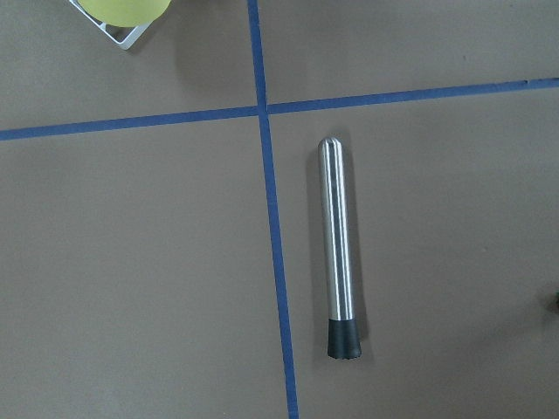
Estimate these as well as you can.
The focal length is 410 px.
Q1. What's the distance from my viewpoint to the spot at pixel (x=106, y=275)? Report lengths in cm. Round it. Tell me briefly.
A1. Close to 40 cm.

Q2. So how far away from us is the spot at pixel (x=251, y=304) in this picture? Report lengths in cm. Round it. Tell me briefly.
A2. Roughly 40 cm from the viewpoint.

Q3. Range to the spot at pixel (x=499, y=113)? Report lengths in cm. Round it. Tell me briefly.
A3. Maybe 41 cm.

Q4. I'd like the distance from the camera to the spot at pixel (x=478, y=318). Report lengths in cm. Round it. Tell me briefly.
A4. I'd say 41 cm.

